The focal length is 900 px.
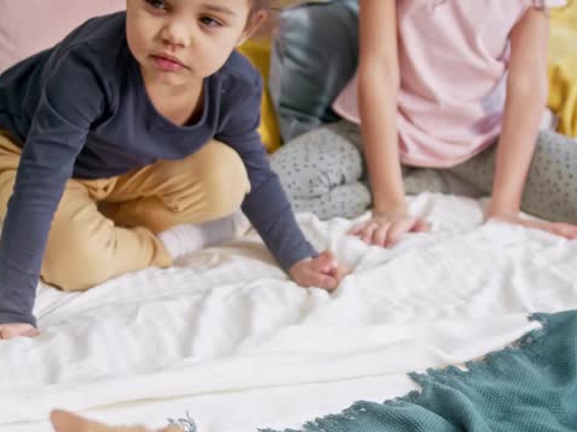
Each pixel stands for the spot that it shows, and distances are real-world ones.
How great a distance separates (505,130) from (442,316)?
50 centimetres

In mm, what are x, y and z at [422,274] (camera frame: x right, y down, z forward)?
(167, 72, 1123)

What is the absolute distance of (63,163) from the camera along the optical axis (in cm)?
97

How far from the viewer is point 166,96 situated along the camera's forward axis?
3.44ft

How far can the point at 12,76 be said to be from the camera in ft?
3.73

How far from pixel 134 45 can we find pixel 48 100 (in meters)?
0.12

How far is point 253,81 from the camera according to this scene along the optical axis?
43.5 inches

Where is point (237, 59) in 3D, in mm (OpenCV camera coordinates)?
(-63, -193, 1111)

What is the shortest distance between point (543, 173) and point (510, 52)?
0.21m

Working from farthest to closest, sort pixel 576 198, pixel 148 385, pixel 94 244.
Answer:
pixel 576 198, pixel 94 244, pixel 148 385

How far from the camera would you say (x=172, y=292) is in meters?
1.07

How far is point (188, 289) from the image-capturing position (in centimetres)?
107

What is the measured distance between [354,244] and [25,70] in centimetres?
48

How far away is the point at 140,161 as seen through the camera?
1.13 meters

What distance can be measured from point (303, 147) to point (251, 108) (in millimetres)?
314

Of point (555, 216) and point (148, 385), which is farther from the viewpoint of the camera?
point (555, 216)

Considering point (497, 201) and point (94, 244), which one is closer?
point (94, 244)

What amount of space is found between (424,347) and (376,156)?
0.53m

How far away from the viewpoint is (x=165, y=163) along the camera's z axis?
3.81 ft

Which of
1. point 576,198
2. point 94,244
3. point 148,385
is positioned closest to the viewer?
point 148,385

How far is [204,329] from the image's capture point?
3.07 feet

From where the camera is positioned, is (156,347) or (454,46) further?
(454,46)

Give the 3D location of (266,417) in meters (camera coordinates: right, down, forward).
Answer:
(-0.02, 0.17, 0.78)
